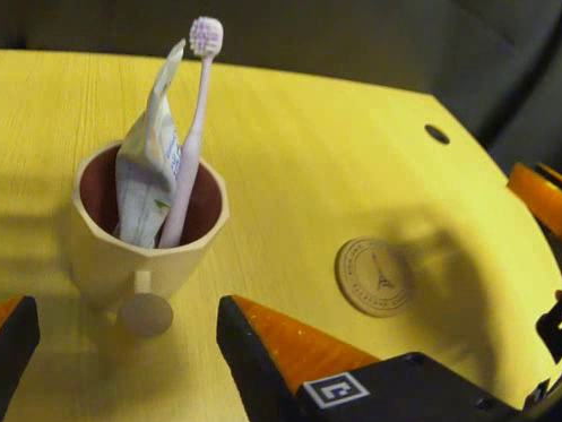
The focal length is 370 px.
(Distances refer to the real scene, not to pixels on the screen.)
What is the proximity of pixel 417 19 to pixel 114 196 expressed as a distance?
1.702ft

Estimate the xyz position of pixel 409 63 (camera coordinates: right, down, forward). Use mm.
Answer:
(244, -256, 553)

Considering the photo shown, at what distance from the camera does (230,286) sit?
257 millimetres

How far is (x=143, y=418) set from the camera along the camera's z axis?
6.93 inches

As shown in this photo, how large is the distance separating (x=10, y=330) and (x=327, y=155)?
0.358 metres

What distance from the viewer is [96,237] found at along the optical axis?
136 millimetres

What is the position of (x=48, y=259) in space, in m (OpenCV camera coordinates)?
(-0.149, 0.043, 0.203)

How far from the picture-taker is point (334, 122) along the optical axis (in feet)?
1.484

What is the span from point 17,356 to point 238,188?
0.242 m

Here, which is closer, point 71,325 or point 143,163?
point 143,163

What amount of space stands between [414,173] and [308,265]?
0.797ft

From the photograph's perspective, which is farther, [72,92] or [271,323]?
[72,92]

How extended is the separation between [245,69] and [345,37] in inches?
6.06

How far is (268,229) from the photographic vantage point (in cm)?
30.5

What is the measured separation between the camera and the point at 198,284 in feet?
0.808

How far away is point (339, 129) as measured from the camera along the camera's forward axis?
0.449 meters

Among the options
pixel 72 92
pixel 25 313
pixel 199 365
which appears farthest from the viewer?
pixel 72 92

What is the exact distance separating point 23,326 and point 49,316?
0.302ft

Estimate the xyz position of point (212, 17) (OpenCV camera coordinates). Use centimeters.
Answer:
(-6.3, -24.5, 35.1)

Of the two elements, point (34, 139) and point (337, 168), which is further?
point (337, 168)

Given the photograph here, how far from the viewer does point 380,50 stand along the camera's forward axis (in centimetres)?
49.8

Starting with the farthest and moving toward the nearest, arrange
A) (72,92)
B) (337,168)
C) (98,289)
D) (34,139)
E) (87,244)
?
1. (337,168)
2. (72,92)
3. (34,139)
4. (98,289)
5. (87,244)

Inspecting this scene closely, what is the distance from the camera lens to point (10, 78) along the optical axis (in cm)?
27.6
